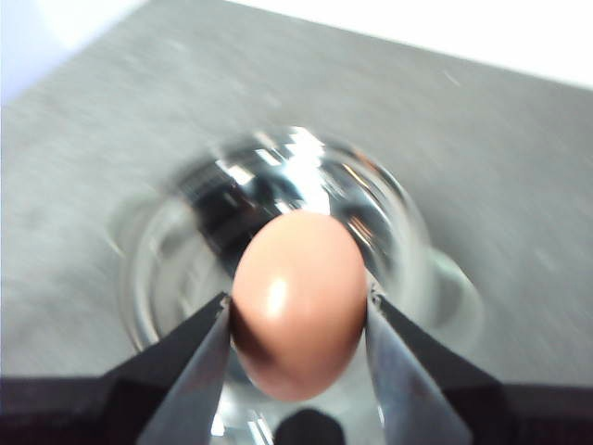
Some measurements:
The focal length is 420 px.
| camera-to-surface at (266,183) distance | 36.8 cm |
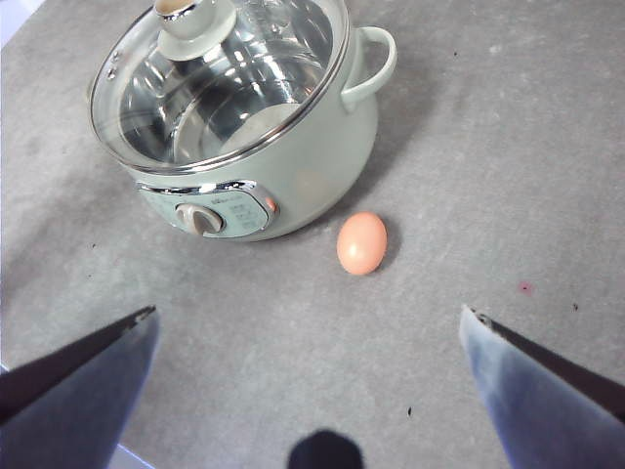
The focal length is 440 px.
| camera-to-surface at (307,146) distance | 33.9 cm |
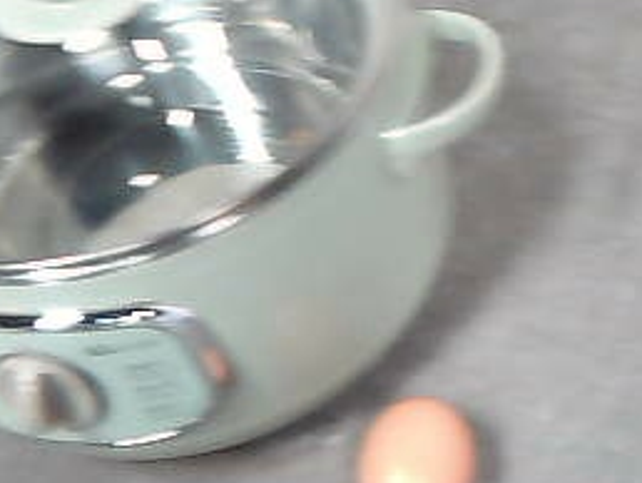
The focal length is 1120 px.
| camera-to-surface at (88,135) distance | 55.1 cm |
